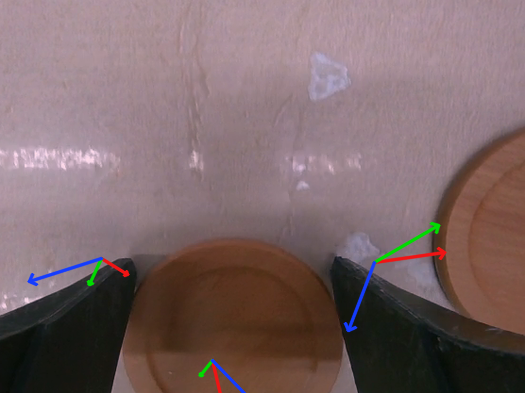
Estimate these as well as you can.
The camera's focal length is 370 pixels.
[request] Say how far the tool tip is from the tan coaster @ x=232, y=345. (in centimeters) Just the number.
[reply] 3.2
